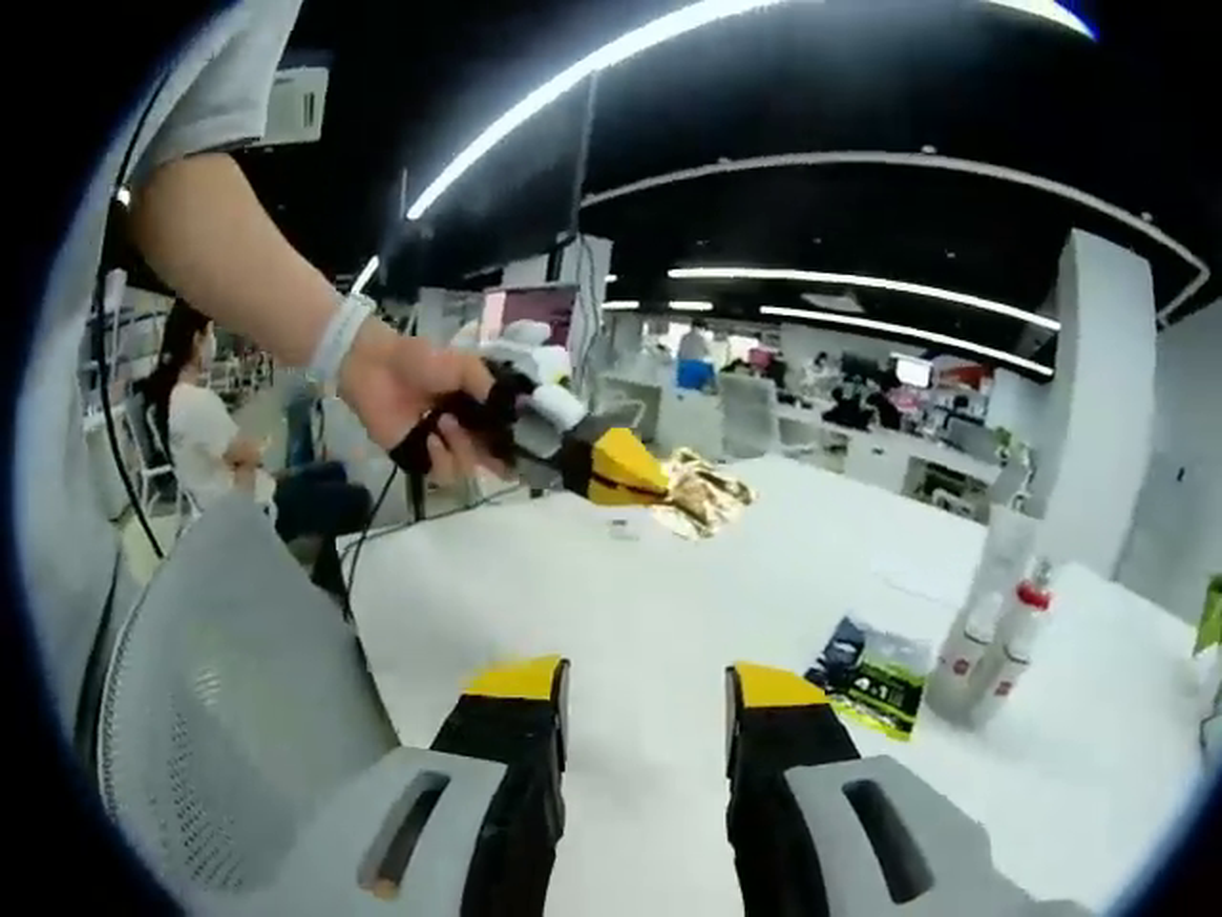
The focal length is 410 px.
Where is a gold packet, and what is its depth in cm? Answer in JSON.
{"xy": [707, 497], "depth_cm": 22.5}
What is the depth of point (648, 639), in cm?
34.9
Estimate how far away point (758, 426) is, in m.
1.983
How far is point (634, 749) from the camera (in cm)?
22.9
